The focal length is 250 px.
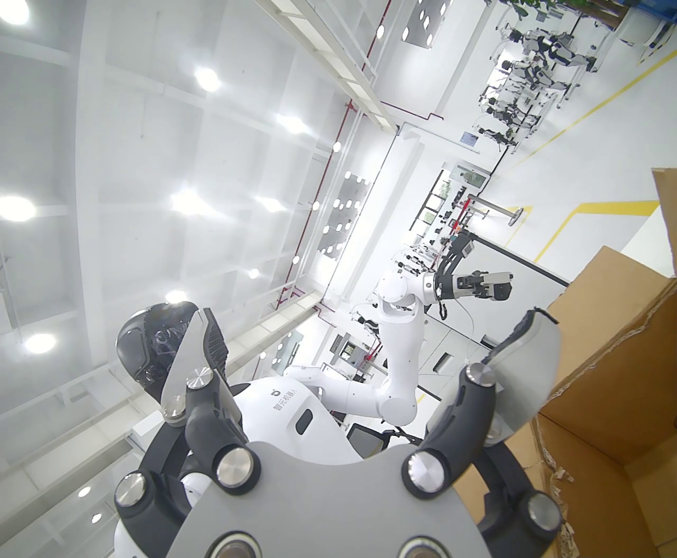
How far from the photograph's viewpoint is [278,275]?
5242 millimetres

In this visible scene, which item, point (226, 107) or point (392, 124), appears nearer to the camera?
point (226, 107)

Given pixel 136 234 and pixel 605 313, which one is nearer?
pixel 605 313

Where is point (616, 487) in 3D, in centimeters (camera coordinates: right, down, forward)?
(30.0, 25.8, 25.7)

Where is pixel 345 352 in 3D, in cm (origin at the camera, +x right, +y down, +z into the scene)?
(-7.4, 199.0, 572.2)

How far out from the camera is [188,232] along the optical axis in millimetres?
3249

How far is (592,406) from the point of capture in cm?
28.5

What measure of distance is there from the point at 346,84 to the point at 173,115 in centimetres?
287.4

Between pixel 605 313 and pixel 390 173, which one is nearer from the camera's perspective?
pixel 605 313

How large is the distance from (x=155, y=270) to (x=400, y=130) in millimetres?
4894

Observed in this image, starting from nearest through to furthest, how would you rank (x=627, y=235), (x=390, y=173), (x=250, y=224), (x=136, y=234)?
1. (x=627, y=235)
2. (x=136, y=234)
3. (x=250, y=224)
4. (x=390, y=173)

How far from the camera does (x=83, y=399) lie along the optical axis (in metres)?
2.87

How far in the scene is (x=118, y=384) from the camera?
3187mm

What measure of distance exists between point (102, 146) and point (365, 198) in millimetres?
4515

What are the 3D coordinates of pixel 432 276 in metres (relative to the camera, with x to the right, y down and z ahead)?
(0.196, 0.031, 0.606)

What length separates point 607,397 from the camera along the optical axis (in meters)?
0.28

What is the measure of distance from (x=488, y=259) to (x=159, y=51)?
3.24m

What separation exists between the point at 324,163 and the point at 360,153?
1140 millimetres

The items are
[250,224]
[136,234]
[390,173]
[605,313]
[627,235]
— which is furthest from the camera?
[390,173]

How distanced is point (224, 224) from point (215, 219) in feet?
0.62

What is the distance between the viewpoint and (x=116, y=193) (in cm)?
241.1

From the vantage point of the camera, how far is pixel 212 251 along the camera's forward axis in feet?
12.09

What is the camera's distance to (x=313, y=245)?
233.84 inches
